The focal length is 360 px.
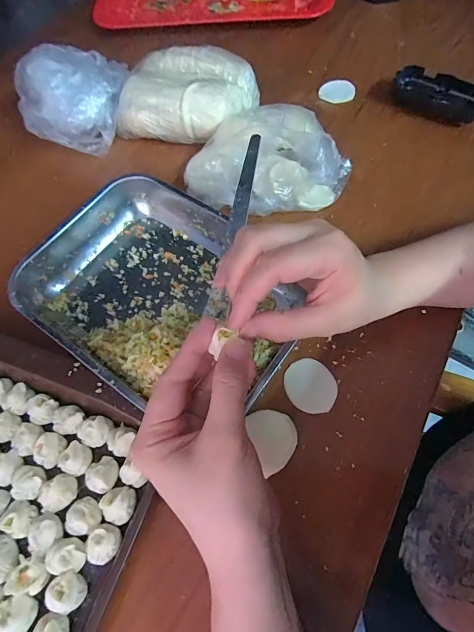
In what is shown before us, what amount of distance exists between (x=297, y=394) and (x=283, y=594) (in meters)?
0.148

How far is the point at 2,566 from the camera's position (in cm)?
25.9

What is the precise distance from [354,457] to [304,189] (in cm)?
27.2

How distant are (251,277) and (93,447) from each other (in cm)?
20.0

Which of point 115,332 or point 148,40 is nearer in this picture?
point 115,332

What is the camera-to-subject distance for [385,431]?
0.982 ft

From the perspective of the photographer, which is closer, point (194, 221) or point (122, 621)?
point (122, 621)

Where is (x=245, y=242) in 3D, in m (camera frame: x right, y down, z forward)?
(0.005, -0.044, 0.221)

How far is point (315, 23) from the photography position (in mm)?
566

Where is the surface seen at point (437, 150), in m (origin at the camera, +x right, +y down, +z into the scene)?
(0.250, -0.205, 0.453)

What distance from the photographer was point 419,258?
0.296 metres

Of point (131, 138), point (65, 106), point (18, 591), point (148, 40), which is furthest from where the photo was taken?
point (148, 40)

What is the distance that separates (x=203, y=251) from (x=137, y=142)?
0.204 metres

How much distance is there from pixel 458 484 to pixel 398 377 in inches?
3.77

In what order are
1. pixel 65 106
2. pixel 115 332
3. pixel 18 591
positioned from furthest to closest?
pixel 65 106
pixel 115 332
pixel 18 591

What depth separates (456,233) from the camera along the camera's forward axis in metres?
0.310

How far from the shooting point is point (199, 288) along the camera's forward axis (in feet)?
1.209

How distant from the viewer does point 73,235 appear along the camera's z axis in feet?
1.237

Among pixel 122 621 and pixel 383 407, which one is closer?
pixel 122 621

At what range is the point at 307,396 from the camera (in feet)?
1.031

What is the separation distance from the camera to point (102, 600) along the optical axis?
0.257 m

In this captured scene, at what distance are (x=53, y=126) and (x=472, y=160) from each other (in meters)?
0.513

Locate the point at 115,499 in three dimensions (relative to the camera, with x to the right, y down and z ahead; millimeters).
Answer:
(-90, 136, 270)
